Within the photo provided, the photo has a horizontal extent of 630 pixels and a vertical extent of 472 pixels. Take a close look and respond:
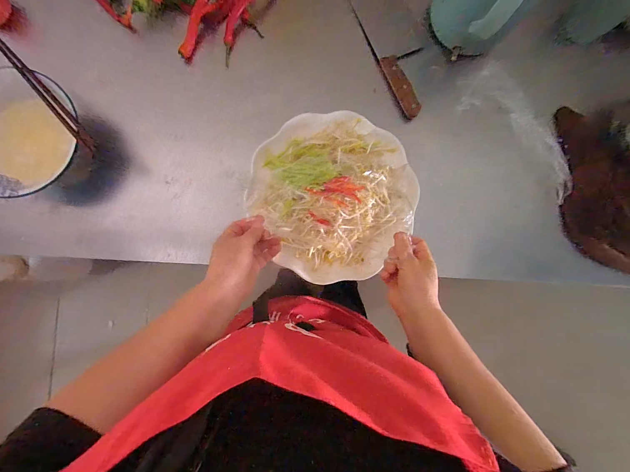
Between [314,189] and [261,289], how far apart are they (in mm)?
786

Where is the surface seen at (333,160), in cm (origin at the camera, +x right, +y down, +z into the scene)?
(2.9, -11.9, 45.3)

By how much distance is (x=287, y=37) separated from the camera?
1.711 ft

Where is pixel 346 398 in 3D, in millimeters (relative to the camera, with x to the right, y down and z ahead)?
(19, 96, 168)

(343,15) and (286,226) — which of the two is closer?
(286,226)

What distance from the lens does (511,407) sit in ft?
0.961

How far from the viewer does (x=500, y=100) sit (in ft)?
1.685

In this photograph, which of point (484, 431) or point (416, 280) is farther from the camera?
point (416, 280)

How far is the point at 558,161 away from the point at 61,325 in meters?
1.608

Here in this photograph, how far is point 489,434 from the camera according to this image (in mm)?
288

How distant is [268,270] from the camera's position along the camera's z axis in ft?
3.807

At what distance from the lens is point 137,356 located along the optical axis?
0.275 metres

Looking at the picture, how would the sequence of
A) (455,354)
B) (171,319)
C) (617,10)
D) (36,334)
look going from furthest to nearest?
(36,334), (617,10), (455,354), (171,319)

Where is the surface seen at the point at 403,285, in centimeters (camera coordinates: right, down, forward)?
(11.7, 6.5, 38.0)

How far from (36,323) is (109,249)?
992mm

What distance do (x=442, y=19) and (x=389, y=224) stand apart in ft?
1.203

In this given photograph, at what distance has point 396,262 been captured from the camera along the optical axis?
39.2 centimetres

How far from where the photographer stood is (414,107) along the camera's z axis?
19.98 inches

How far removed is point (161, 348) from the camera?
0.283 m

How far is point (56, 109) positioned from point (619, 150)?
3.040 ft

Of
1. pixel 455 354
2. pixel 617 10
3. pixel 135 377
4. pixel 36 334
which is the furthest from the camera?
pixel 36 334

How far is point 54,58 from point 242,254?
1.681ft

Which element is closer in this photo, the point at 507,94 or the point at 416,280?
the point at 416,280
